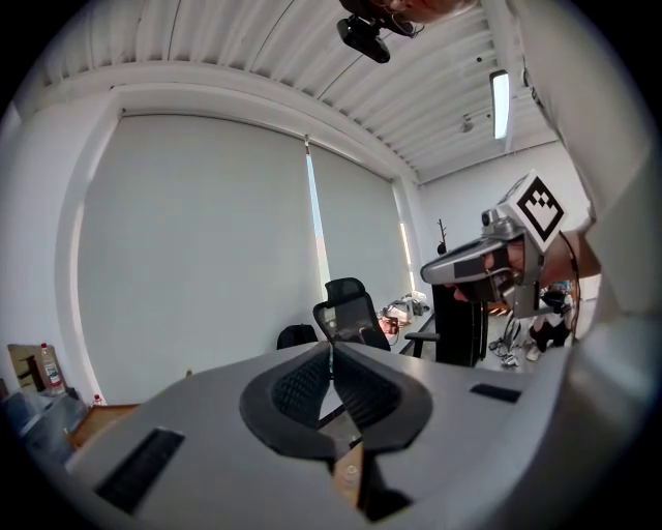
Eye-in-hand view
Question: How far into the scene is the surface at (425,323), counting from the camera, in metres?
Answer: Approximately 2.147 m.

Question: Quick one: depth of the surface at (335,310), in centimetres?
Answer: Approximately 110.7 cm.

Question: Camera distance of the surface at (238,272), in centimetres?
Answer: Approximately 96.4 cm.

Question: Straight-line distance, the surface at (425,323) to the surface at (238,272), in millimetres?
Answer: Approximately 2563 mm.

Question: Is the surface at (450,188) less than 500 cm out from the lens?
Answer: Yes.

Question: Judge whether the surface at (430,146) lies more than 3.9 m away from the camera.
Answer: No.

